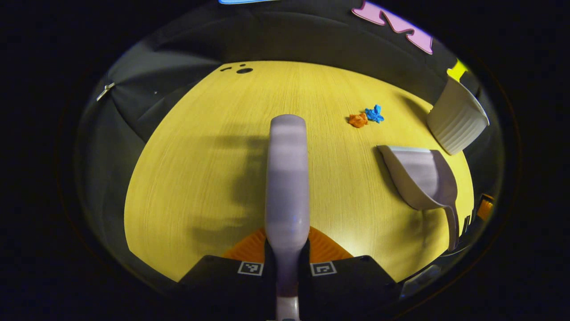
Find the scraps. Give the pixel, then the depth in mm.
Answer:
[363,118], 221 mm

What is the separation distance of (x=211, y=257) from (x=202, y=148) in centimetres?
18.1

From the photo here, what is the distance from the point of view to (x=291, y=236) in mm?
96

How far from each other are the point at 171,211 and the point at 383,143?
1.216ft

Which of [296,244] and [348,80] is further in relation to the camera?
[348,80]

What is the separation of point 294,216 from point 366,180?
5.41 inches

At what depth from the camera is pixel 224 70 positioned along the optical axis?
0.367 m

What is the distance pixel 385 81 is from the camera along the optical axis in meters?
0.392

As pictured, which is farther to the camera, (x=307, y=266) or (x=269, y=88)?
(x=269, y=88)

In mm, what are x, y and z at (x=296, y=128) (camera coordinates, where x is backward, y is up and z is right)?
(-134, 38, 12)

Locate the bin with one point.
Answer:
(456, 118)

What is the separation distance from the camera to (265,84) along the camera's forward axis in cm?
29.7

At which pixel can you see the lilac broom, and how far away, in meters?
(287,179), 0.115 meters

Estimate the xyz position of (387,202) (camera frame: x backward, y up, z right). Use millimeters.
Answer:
(-162, -66, 150)

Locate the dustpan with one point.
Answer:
(421, 175)

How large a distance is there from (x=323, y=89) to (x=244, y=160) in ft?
0.897

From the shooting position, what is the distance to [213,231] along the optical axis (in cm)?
13.7

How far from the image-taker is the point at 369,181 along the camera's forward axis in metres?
0.180

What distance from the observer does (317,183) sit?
177 mm

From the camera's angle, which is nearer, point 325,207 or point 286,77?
point 325,207

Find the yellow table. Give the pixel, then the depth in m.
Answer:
(187, 169), 0.177 m

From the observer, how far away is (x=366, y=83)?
1.166 ft
